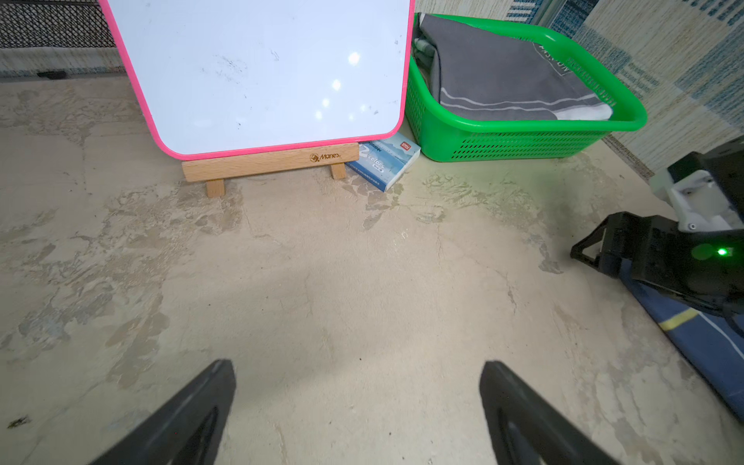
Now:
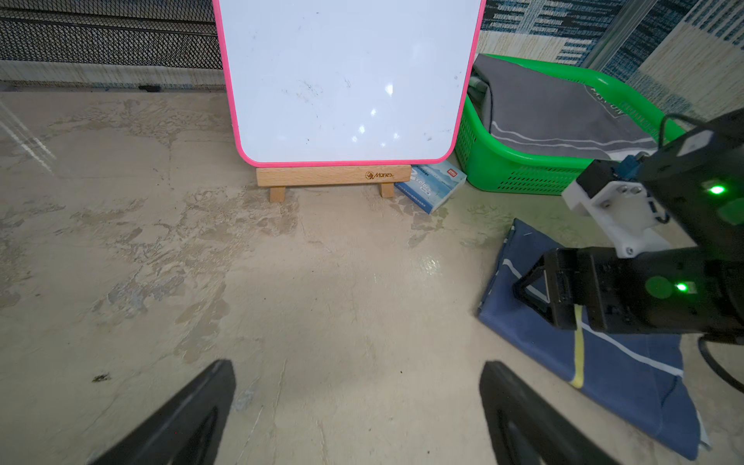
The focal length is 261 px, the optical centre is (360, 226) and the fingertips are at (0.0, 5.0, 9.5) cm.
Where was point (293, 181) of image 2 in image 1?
[228, 172]
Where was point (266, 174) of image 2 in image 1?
[195, 168]
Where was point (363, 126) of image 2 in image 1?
[300, 103]
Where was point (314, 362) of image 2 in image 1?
[268, 364]
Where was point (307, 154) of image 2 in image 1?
[241, 141]
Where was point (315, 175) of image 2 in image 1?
[252, 164]
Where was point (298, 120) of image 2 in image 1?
[223, 103]
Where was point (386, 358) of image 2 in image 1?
[344, 347]
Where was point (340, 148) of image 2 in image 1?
[278, 131]
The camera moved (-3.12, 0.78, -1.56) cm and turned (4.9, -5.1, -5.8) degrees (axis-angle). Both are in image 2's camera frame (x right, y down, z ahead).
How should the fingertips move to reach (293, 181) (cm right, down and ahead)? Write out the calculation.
Match in image 1: (228, 172)
Lens distortion: small
With the camera's turn undone = (228, 172) rotated by (-4.9, 5.1, 5.8) degrees = (262, 185)
Parallax in x = 262 − 293 = -31 px
Pixels from centre = 262 − 360 = -98 px
Depth = (focal length × move right − pixels from centre × move ahead) ÷ parallax = (261 × (-3.12) − (-98) × (-1.56)) ÷ (-31) = (-814.32 − 152.88) ÷ (-31) = -967.2 ÷ (-31) = 31.2 cm
Right of the camera ≈ -8.0 cm
Down from the camera ≈ -5.0 cm
From the fingertips = (right, down, depth) − fingertips = (-8.0, -5.0, 31.2) − (0.0, 5.0, 9.5) = (-8.0, -10.0, 21.7) cm
If I closed now, would that point be between the fingertips? no
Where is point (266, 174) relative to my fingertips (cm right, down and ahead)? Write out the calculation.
Match in image 1: (195, 168)
Lens distortion: small
With the camera's turn undone = (195, 168) rotated by (-4.9, 5.1, 5.8) degrees = (233, 179)
Parallax in x = 233 − 266 = -33 px
Pixels from centre = 233 − 360 = -127 px
Depth = (focal length × move right − pixels from centre × move ahead) ÷ parallax = (261 × (-3.12) − (-127) × (-1.56)) ÷ (-33) = (-814.32 − 198.12) ÷ (-33) = -1012.44 ÷ (-33) = 30.7 cm
Right of the camera ≈ -10.9 cm
Down from the camera ≈ -5.6 cm
From the fingertips = (right, down, depth) − fingertips = (-10.9, -5.6, 30.7) − (0.0, 5.0, 9.5) = (-10.9, -10.6, 21.2) cm
If I closed now, would that point be between the fingertips? no
